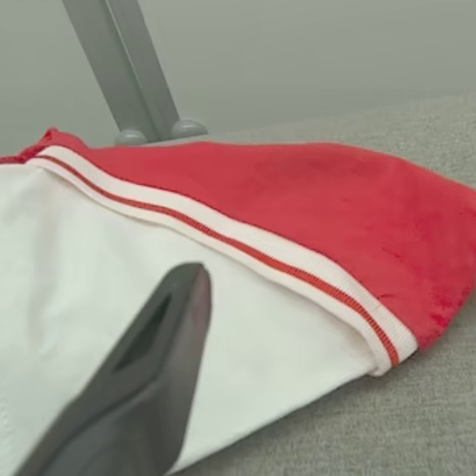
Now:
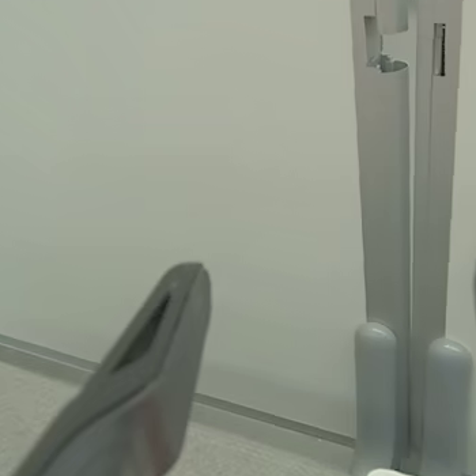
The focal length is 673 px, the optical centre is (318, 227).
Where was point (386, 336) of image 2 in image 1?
[139, 137]
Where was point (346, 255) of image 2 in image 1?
[80, 77]
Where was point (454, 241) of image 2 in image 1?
[151, 32]
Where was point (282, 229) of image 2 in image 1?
[24, 74]
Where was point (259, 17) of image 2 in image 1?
out of view
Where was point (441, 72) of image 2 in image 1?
out of view
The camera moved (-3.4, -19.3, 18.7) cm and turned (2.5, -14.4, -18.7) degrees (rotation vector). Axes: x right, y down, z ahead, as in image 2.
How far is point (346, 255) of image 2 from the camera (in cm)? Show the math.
Same point in image 1: (80, 77)
Lens distortion: small
Without the rotation = (80, 77) rotated by (-2.5, 14.4, 18.7) degrees = (308, 75)
Disparity in y = 75 − 255 = -180 px
Pixels from centre = 75 − 227 = -152 px
Depth = (focal length × move down − pixels from centre × move ahead) / disparity = (673 × (-19.3) − (-152) × 18.7) / (-180) = (-12988.9 − (-2842.4)) / (-180) = -10146.5 / (-180) = 56.4 cm
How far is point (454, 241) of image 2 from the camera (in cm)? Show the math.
Same point in image 1: (151, 32)
Lens distortion: small
Without the rotation = (151, 32) rotated by (-2.5, 14.4, 18.7) degrees = (385, 52)
Disparity in y = 52 − 241 = -189 px
Pixels from centre = 52 − 227 = -175 px
Depth = (focal length × move down − pixels from centre × move ahead) / disparity = (673 × (-19.3) − (-175) × 18.7) / (-189) = (-12988.9 − (-3272.5)) / (-189) = -9716.4 / (-189) = 51.4 cm
